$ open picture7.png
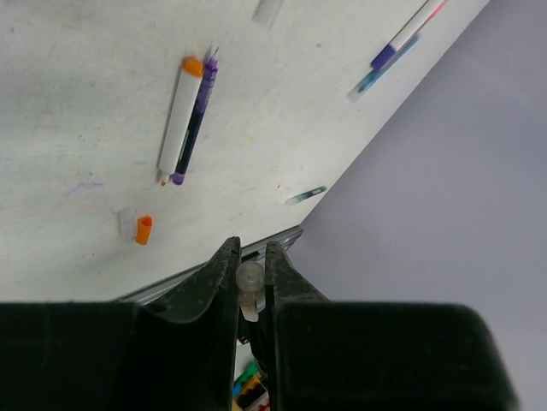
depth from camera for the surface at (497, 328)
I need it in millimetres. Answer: About 662 millimeters
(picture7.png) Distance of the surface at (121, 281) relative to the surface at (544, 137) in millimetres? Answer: About 704 millimeters
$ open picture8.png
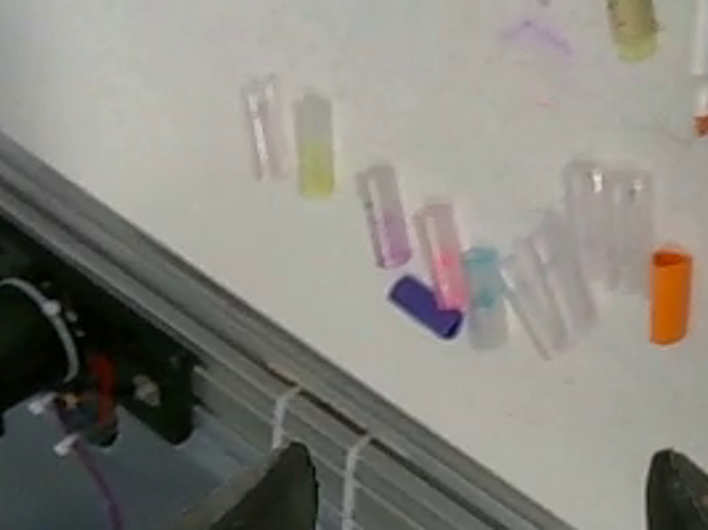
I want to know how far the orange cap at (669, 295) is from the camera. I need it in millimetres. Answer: About 328 millimeters
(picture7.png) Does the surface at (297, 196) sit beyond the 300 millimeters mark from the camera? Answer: Yes
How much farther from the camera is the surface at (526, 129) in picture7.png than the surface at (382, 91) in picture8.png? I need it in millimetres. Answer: 195 millimeters
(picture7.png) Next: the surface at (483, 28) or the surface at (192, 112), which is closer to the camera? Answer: The surface at (192, 112)
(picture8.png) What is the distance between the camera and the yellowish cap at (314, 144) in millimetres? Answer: About 424 millimeters
